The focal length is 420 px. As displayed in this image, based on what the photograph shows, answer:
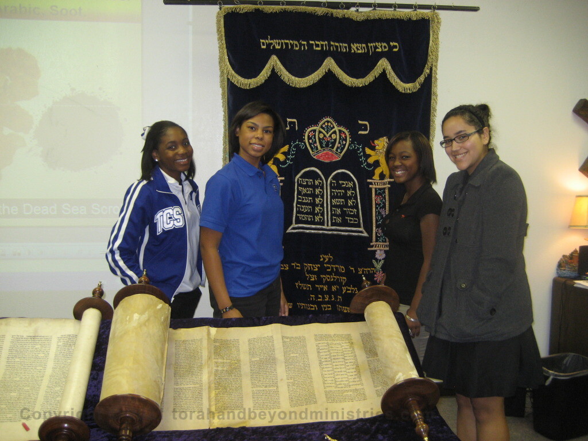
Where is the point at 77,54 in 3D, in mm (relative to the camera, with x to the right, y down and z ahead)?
(-1366, -1044, 2617)

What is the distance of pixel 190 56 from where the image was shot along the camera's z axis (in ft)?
8.93

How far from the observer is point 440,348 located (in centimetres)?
153

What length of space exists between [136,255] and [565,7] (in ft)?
11.0

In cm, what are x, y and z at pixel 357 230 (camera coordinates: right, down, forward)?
(42, 7, 273)

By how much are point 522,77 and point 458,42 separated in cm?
54

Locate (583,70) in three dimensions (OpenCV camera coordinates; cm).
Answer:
(212, -110, 303)

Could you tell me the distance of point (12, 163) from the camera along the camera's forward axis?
260cm

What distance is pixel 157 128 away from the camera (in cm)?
198

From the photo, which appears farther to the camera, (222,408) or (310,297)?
(310,297)

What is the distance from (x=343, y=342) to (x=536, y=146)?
2.61 m

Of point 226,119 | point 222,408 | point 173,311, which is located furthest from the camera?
point 226,119

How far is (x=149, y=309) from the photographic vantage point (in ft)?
3.52

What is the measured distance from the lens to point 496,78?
9.77 feet

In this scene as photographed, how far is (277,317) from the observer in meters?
1.29

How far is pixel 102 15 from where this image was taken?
2.61 meters

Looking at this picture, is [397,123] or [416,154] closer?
[416,154]

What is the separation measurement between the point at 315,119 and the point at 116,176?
53.1 inches

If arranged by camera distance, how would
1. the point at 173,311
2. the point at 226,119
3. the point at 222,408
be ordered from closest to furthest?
the point at 222,408
the point at 173,311
the point at 226,119

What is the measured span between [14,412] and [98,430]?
0.20 metres

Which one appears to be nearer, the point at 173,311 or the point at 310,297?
the point at 173,311

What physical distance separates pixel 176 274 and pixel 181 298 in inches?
5.2

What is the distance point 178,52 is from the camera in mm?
2711
